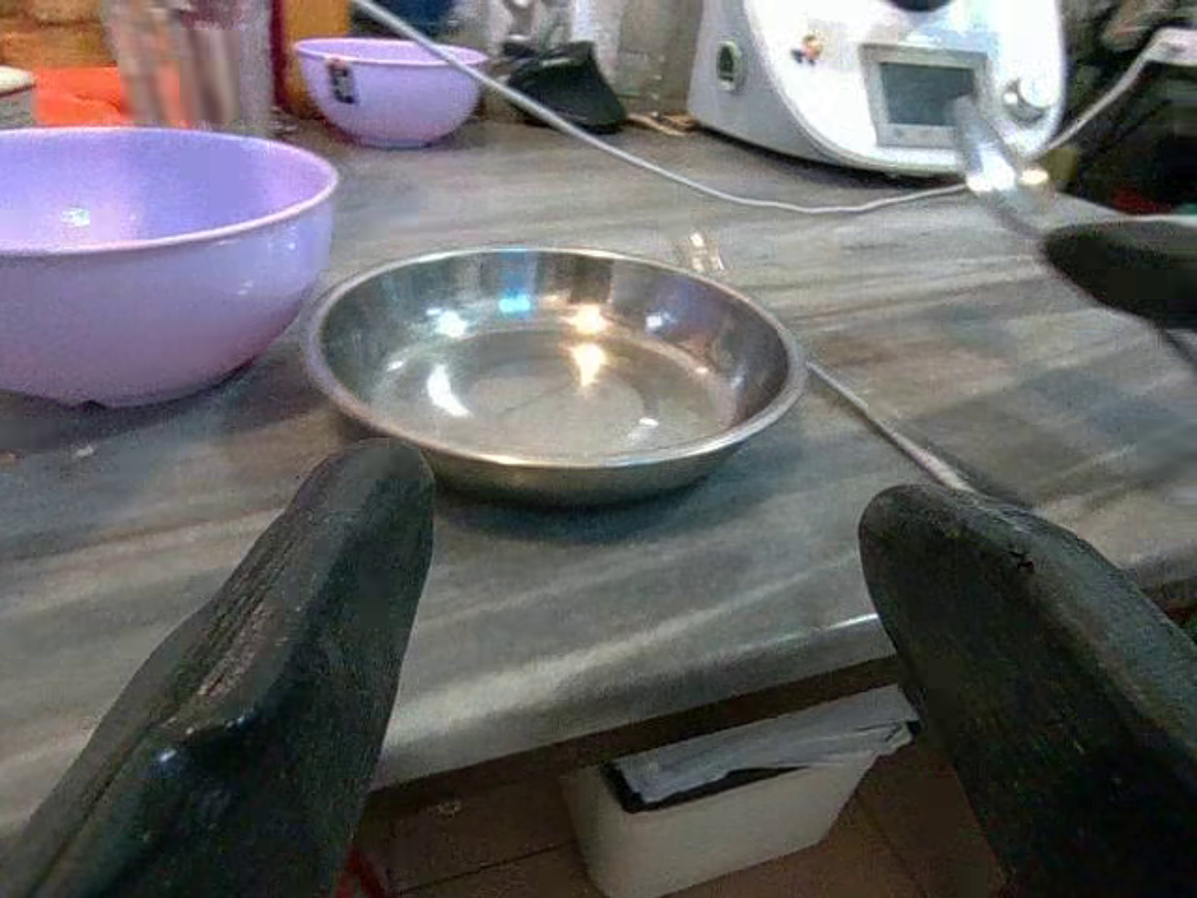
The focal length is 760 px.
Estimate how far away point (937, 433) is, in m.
0.269
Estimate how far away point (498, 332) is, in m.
0.282
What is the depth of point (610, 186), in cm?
52.7
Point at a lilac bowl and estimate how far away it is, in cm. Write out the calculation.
Location: (380, 88)
Endpoints: (309, 92), (479, 92)
Span in the image = 479 - 309 = 170 px
Physical span ≈ 12.2 cm
Distance from the camera = focal length · physical span / span in the image = 760 · 12.2 / 170 = 54.5 cm
